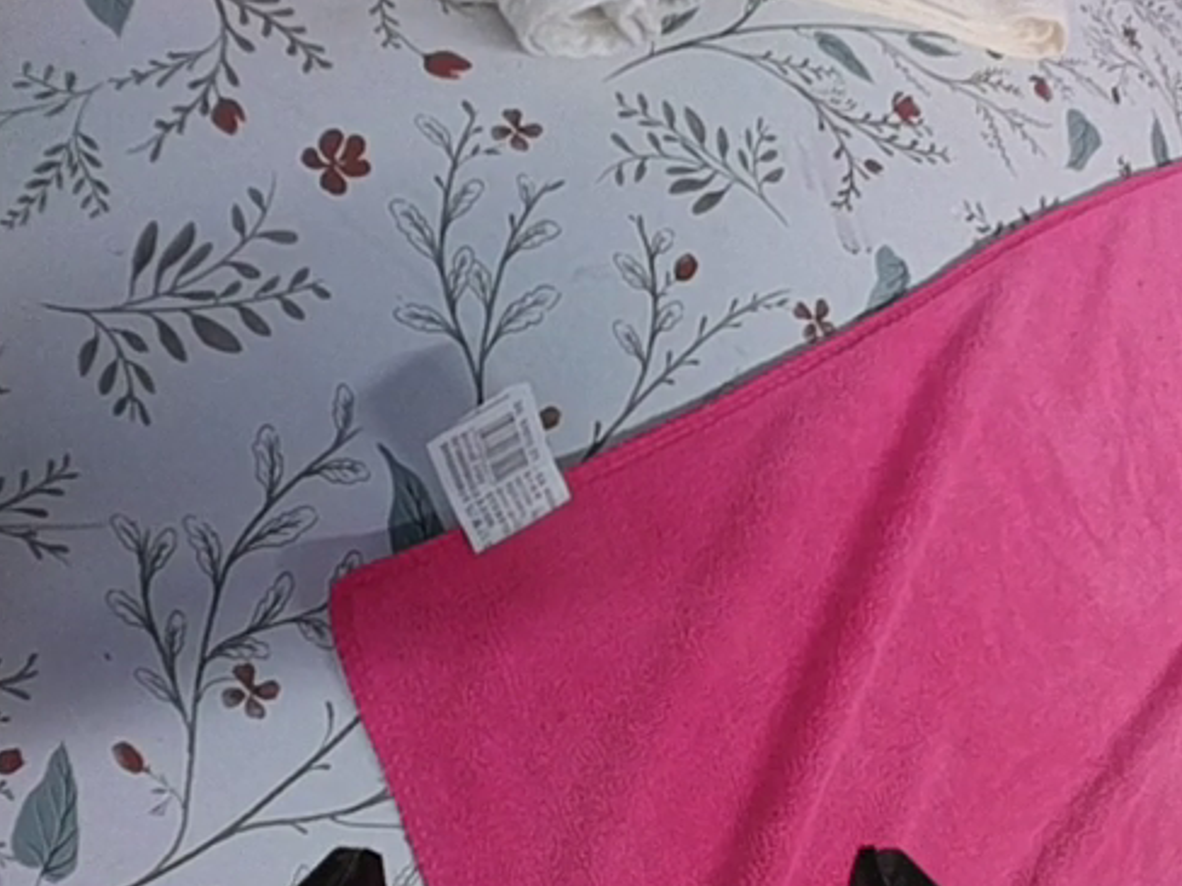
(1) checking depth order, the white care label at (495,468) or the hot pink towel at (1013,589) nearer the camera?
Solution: white care label
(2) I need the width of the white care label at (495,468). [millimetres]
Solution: 24
